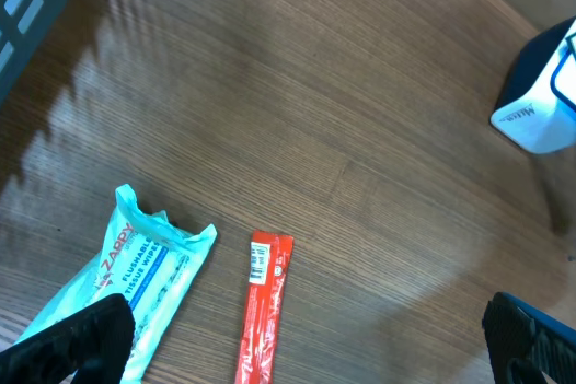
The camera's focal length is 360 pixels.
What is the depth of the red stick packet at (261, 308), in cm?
30.5
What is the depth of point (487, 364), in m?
0.368
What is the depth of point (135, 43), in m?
0.284
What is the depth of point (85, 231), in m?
0.260
